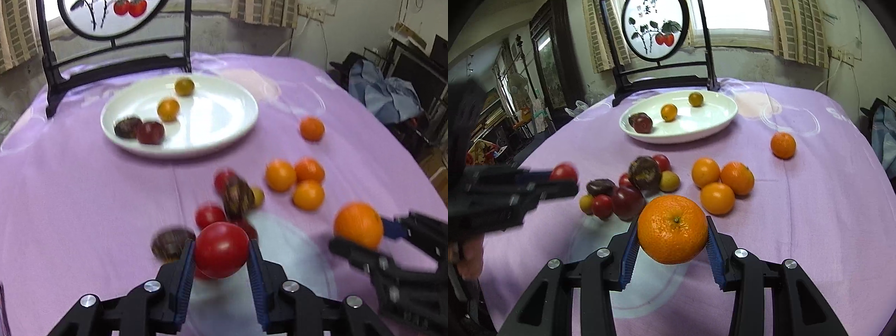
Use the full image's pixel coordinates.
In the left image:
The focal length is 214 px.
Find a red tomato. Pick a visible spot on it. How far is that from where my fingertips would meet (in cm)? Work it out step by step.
Where the fingertips would meet: at (220, 249), depth ≈ 13.1 cm
Red tomato: at (221, 249), depth ≈ 10.4 cm
Ahead = object depth - fingertip depth = 10.4 - 13.1 = -2.7 cm
Right of the fingertips ≈ 0.1 cm
Down from the fingertips ≈ -0.7 cm
Total distance = sqrt(ahead^2 + right^2 + down^2) = sqrt((-2.7)^2 + 0.1^2 + (-0.7)^2) = 2.8 cm
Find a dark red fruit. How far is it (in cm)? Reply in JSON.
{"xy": [151, 133], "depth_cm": 25.9}
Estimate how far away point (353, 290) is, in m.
0.182
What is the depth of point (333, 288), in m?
0.185
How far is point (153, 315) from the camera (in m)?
0.064
